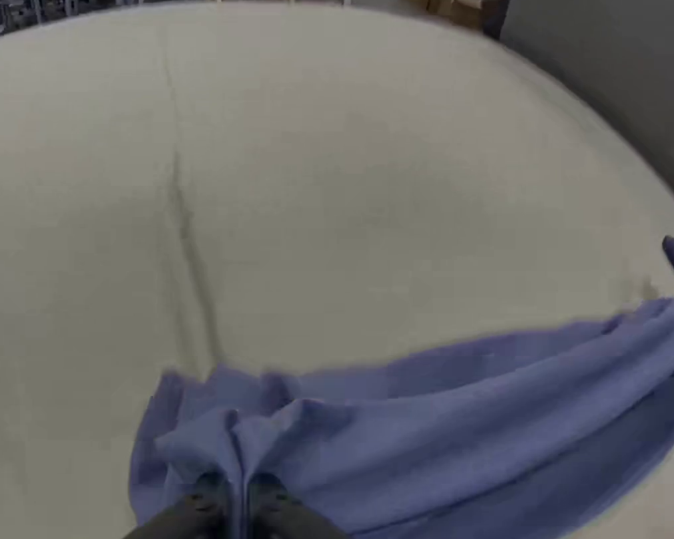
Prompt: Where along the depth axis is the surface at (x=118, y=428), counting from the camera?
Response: Approximately 6.7 inches

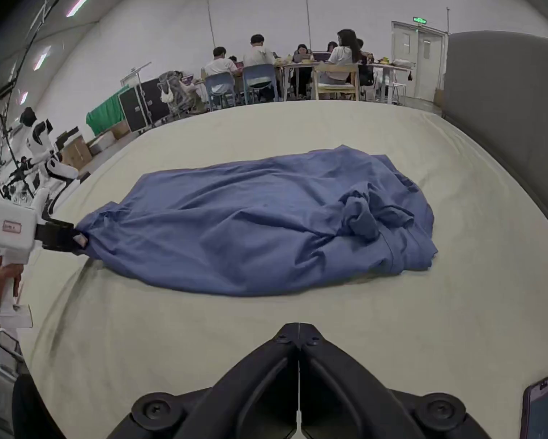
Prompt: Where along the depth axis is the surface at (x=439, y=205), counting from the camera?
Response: Approximately 11.2 inches

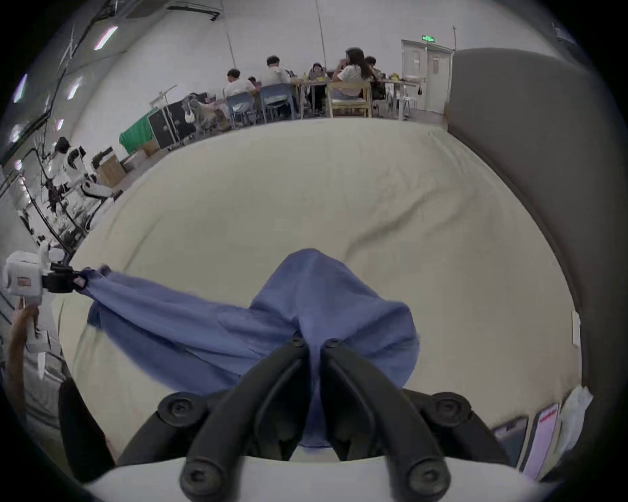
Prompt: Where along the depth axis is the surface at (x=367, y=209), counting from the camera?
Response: Approximately 13.6 inches

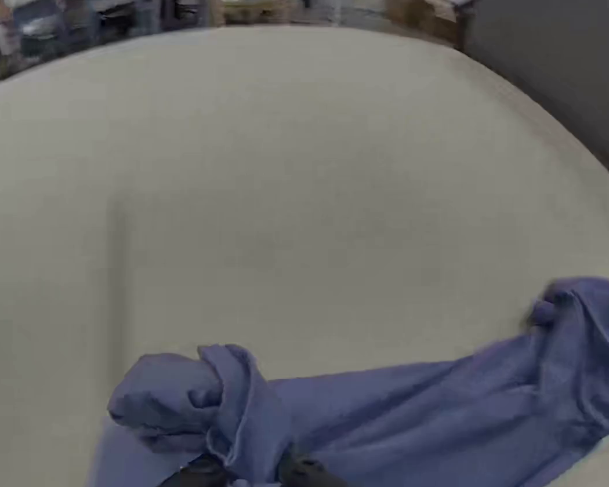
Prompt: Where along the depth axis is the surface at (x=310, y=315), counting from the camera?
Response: Approximately 10.0 inches

